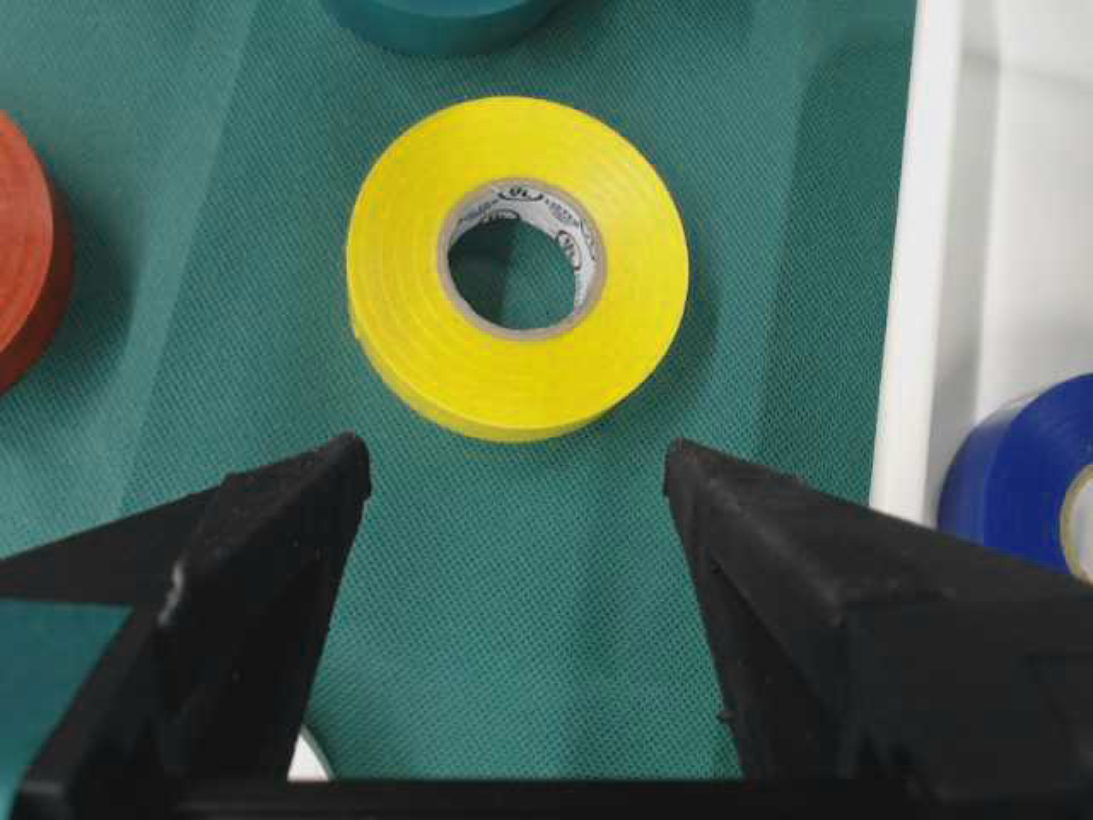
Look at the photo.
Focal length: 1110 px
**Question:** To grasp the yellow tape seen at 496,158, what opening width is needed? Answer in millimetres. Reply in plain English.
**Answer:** The yellow tape seen at 496,158: about 73 mm.

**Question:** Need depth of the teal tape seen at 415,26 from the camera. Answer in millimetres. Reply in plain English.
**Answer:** 246 mm, roughly.

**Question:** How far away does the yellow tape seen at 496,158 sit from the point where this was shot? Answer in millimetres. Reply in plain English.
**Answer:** Approximately 238 mm.

